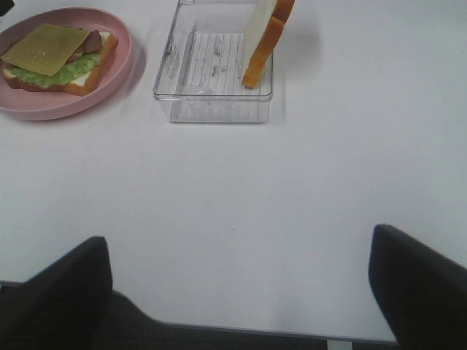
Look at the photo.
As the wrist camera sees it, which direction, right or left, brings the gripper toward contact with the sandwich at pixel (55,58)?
left
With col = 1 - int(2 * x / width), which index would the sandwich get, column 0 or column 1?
column 1
